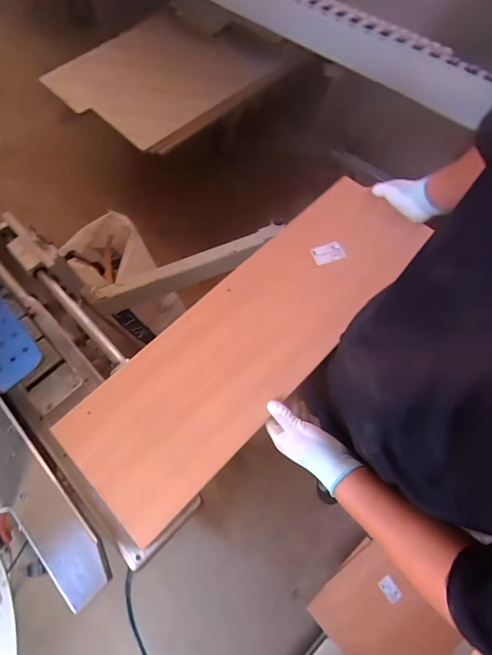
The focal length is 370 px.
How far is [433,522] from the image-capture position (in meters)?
0.42

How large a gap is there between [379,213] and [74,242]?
973 millimetres

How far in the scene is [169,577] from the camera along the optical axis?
4.003ft

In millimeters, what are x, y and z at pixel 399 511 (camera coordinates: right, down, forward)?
(182, 219, 435)

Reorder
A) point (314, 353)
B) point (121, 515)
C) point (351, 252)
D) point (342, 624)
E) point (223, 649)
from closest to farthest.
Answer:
point (121, 515)
point (314, 353)
point (351, 252)
point (342, 624)
point (223, 649)

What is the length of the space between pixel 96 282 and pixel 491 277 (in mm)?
1075

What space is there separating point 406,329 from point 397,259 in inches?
14.73

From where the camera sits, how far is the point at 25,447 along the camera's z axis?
575mm

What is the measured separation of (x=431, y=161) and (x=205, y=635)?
2.04 meters

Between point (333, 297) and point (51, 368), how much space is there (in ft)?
1.71

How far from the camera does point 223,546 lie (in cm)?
130.1

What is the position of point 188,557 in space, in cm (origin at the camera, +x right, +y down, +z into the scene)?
(-19.7, 79.3, 125.8)

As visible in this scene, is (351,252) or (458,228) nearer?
(458,228)

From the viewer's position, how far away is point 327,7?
3.556ft

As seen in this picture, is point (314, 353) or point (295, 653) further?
point (295, 653)

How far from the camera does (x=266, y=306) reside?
0.67 metres

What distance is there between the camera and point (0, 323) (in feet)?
1.97

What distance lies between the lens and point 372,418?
44.4 centimetres

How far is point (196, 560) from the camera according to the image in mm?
1261

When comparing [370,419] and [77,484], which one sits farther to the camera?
[77,484]

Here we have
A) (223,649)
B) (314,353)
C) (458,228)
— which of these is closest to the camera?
(458,228)

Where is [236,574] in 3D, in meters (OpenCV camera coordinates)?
(-0.032, 0.855, 1.266)

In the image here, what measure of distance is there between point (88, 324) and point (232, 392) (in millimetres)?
345
